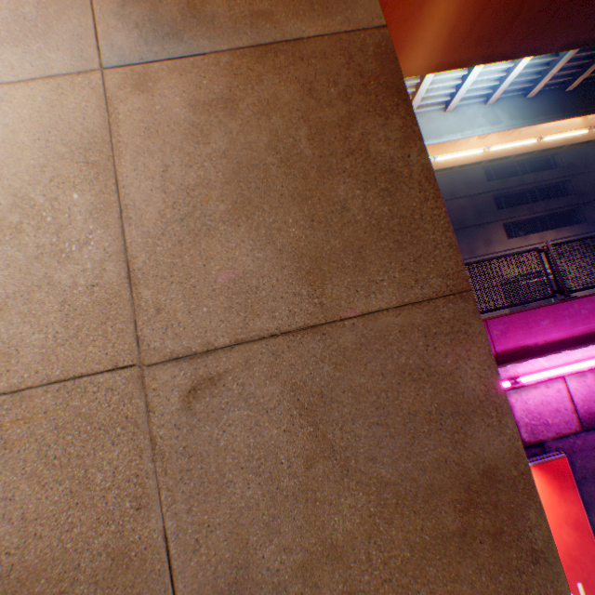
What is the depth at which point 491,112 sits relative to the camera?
1198cm

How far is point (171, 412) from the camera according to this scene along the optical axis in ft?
4.07

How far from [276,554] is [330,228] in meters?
1.38

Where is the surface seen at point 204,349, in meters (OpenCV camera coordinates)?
(-0.40, 0.22, 1.29)

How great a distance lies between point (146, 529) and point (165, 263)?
42.4 inches

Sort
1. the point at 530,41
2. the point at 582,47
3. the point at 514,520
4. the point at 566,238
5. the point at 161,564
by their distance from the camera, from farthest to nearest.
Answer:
the point at 566,238
the point at 582,47
the point at 530,41
the point at 514,520
the point at 161,564

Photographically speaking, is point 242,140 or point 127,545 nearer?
point 127,545

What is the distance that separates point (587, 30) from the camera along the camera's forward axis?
7953mm

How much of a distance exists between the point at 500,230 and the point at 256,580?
1358 inches

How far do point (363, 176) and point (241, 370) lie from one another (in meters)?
1.08

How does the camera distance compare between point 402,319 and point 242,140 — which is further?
point 242,140

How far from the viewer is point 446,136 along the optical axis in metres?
11.7

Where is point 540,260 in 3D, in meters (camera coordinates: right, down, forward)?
(5.41, -0.82, 6.62)

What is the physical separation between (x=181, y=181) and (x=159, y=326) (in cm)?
69

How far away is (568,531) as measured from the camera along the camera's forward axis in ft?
16.5

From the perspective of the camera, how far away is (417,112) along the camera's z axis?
11.8 m

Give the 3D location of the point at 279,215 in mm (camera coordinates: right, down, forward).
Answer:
(-86, -389, 1405)

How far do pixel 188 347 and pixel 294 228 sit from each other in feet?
2.35

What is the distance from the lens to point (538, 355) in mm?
5602

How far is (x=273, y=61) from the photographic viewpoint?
5.07 ft

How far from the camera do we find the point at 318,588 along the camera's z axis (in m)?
1.15

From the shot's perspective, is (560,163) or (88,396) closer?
(88,396)

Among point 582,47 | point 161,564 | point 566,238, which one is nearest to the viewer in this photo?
point 161,564
